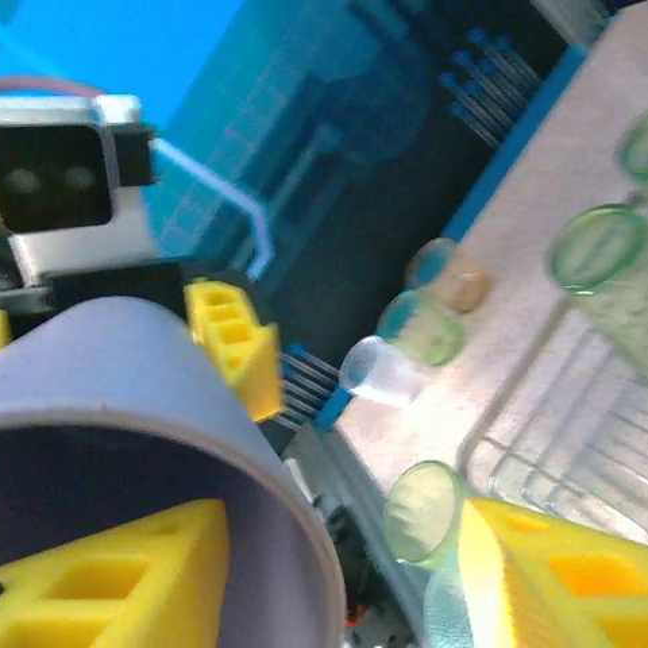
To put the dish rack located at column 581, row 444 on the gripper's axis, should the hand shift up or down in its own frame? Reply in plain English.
To aim directly at the dish rack located at column 581, row 444, the end effector must shift, in its own frame, down.
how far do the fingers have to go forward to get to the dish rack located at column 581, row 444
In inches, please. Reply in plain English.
Along the tool axis, the dish rack sits beyond the tool tip by 11.2in.
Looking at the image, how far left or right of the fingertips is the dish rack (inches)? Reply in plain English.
The lateral offset of the dish rack from the gripper fingertips is 8.0in to the right.
